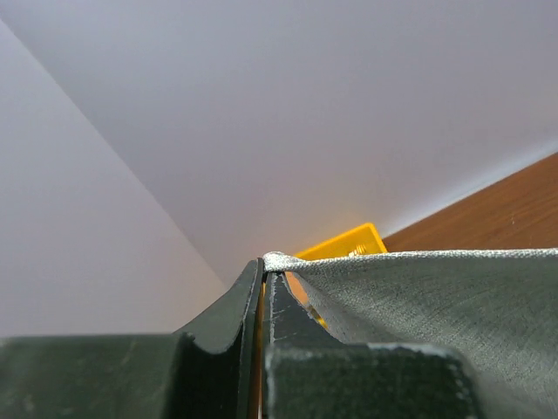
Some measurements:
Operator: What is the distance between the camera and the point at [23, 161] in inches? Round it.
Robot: 19 in
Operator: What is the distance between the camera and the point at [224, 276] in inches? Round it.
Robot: 38 in
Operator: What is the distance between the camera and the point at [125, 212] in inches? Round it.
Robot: 26 in
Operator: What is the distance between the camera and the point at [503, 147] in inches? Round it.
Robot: 34 in
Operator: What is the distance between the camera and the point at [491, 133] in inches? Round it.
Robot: 33 in
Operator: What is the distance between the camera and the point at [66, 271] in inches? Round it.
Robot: 18 in
